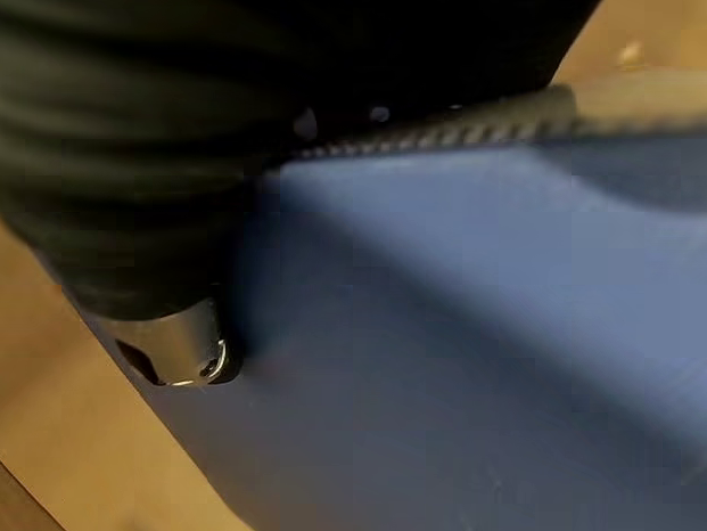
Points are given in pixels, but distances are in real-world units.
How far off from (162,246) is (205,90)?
0.092 feet

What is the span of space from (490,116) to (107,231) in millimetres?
65

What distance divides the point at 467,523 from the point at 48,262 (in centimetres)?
11.7

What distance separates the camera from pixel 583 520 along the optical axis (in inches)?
2.67

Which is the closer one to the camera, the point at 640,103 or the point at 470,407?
the point at 640,103

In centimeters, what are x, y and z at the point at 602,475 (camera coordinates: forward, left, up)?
(6.1, -4.2, -3.6)

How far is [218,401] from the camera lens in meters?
0.13

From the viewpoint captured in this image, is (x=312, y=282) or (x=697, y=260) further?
(x=312, y=282)

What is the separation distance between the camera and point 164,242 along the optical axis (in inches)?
2.48

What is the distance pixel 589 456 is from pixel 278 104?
7.9 cm

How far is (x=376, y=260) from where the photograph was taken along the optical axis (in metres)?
0.07

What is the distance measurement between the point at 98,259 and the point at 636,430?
0.305 feet

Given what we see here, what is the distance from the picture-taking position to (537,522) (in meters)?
0.07

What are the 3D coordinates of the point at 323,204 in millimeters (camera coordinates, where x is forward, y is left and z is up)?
(61, 5, 10)

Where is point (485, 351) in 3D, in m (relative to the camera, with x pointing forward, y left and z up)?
(0.064, -0.023, -0.015)

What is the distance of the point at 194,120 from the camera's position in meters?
0.05

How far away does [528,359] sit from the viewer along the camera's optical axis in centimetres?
6.0

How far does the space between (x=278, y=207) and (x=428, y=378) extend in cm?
4.6

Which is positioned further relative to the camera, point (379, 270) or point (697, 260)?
point (379, 270)

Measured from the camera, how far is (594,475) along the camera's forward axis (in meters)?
0.06

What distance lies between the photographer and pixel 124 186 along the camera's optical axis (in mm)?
54
